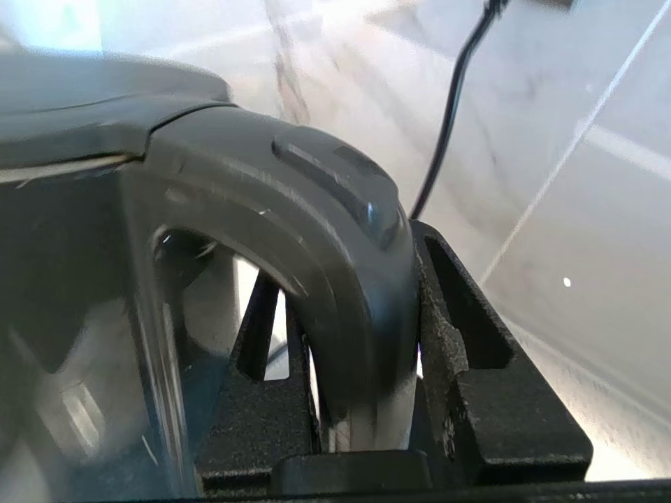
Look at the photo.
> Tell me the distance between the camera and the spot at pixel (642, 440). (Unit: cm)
It's roughly 33.0 cm from the lens.
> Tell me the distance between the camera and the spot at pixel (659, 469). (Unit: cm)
It's roughly 33.0 cm from the lens.
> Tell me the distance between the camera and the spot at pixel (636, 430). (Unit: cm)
It's roughly 33.1 cm from the lens.
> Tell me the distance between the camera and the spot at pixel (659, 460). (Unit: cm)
It's roughly 32.8 cm from the lens.
